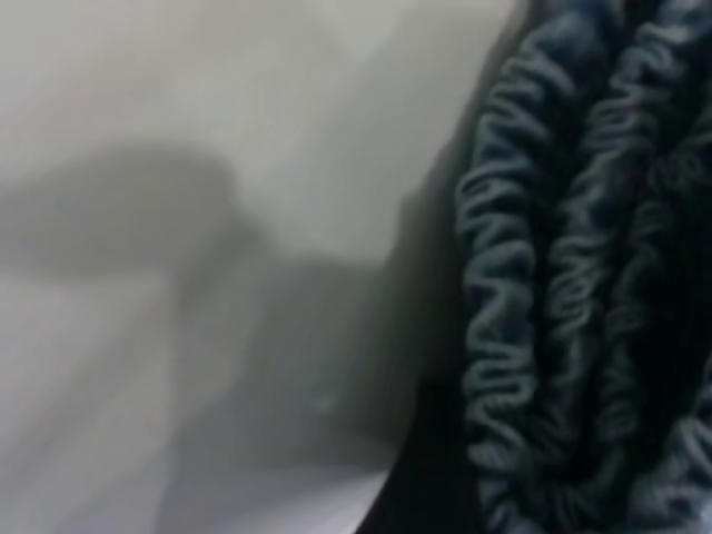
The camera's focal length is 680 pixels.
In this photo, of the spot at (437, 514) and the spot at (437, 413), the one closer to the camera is the spot at (437, 514).
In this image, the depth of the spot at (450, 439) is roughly 10cm.
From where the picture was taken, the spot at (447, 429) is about 10cm away.
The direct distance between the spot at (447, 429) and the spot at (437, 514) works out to 2cm.
